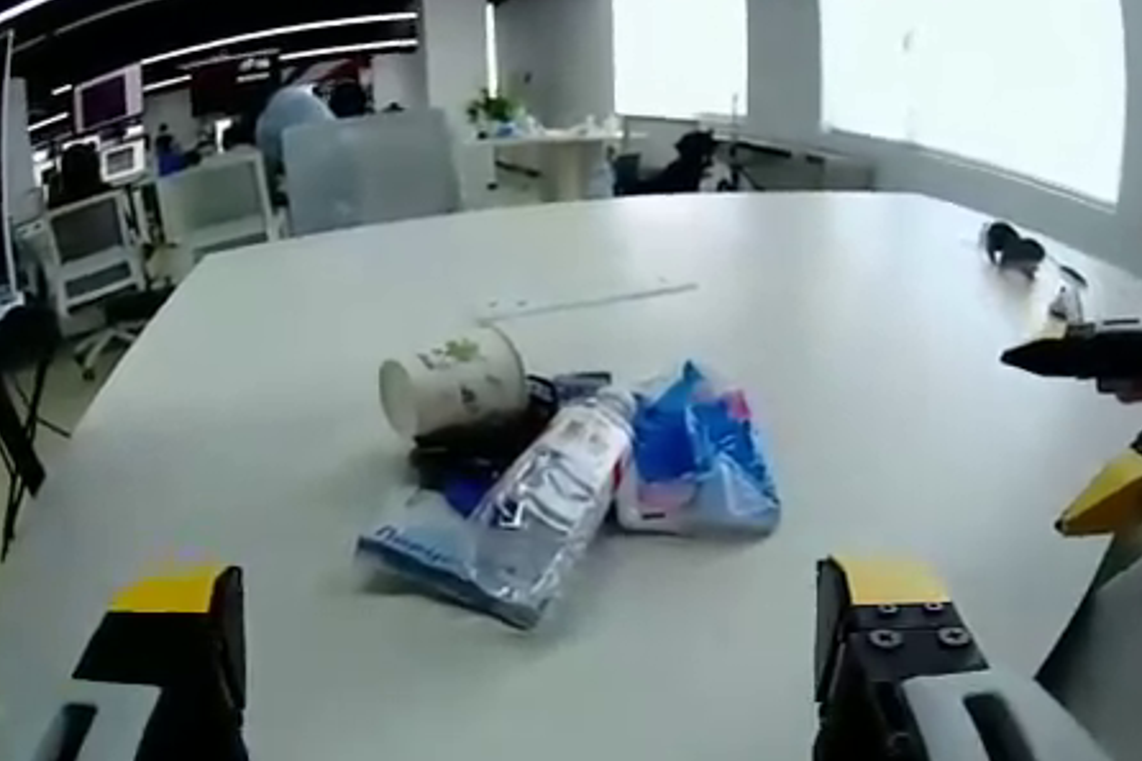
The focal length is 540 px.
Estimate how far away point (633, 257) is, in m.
0.794
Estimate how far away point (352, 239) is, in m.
0.998
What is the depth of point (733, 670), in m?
0.206
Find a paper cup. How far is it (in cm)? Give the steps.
Pixel: (457, 383)
Endpoints: (443, 341), (461, 423)
Size in the image = sqrt((461 - 443)**2 + (423 - 341)**2) = 84 px
Actual size ~ 5.4 cm
Depth = focal length * actual size / size in the image = 540 * 5.4 / 84 = 34.7 cm
